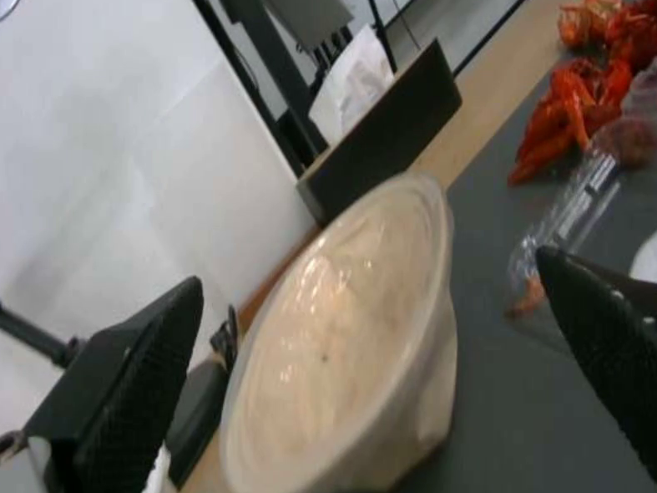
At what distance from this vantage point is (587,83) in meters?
0.283

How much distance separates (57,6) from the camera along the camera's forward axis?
1.642 feet

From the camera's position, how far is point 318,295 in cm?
29.8

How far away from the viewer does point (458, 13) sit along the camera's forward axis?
8.979 ft

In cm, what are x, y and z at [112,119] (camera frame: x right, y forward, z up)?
(-28.3, 53.0, 12.4)

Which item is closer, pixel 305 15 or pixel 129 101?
pixel 129 101

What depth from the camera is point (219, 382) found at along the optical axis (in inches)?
17.56

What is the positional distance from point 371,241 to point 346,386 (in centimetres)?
8.5

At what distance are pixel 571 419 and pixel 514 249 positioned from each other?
115 millimetres

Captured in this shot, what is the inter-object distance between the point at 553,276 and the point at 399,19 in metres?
2.733

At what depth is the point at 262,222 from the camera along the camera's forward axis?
55.8 centimetres

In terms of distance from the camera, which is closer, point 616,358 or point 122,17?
point 616,358

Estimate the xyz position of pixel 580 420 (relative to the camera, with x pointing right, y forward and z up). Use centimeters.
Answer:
(10.4, 16.6, -5.4)

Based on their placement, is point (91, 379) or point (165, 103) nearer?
point (91, 379)

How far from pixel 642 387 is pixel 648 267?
13.1 cm

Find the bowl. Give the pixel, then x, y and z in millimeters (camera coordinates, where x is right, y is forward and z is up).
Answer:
[349, 337], at (14, 274, -46)

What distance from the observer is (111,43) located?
521 millimetres

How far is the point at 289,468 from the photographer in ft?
0.515
